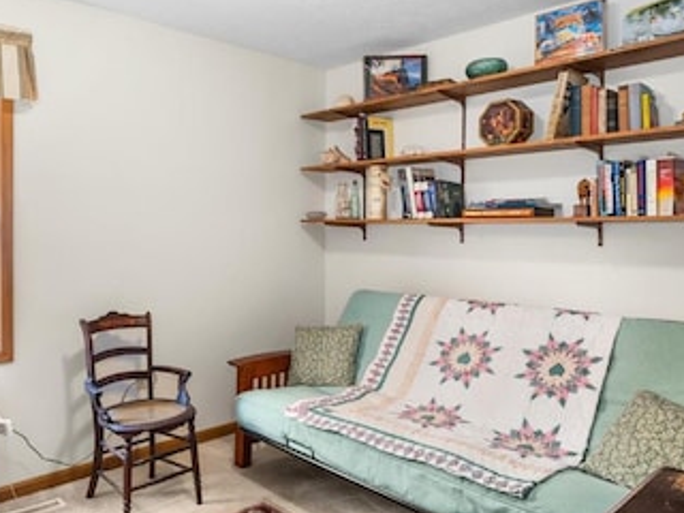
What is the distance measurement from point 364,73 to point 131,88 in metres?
1.54

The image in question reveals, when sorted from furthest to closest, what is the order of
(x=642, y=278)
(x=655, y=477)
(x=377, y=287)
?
(x=377, y=287) → (x=642, y=278) → (x=655, y=477)

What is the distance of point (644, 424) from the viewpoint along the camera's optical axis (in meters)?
2.36

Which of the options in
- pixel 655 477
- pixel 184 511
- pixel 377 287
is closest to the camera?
pixel 655 477

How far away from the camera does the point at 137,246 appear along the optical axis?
304 cm

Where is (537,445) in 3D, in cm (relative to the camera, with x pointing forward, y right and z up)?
(263, 77, -79)

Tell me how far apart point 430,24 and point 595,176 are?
121cm

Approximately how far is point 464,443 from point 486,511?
38cm

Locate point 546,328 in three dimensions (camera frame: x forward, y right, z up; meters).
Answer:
(2.99, 0.92, -0.33)

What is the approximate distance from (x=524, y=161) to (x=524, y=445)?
153cm

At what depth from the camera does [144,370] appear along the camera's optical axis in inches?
115

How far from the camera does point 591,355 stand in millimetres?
2817

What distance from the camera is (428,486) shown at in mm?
2325

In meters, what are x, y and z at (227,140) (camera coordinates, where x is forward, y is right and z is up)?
(3.52, -0.74, 0.74)

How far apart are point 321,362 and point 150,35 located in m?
2.10

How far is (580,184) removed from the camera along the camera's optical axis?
3.02m

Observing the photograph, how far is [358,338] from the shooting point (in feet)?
11.2

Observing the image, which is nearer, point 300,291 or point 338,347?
point 338,347

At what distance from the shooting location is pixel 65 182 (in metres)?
2.68

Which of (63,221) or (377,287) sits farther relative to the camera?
(377,287)

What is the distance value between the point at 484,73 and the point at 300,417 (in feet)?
6.60

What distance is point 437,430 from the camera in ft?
8.79
